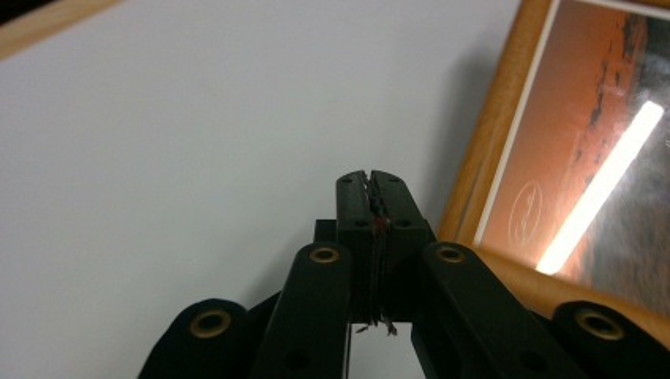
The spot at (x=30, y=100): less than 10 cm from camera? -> Nope
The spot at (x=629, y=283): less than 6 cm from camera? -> Nope
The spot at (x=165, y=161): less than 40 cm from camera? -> Yep
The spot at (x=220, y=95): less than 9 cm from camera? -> Nope
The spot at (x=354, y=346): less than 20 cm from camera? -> Yep
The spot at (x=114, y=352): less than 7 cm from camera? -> Nope
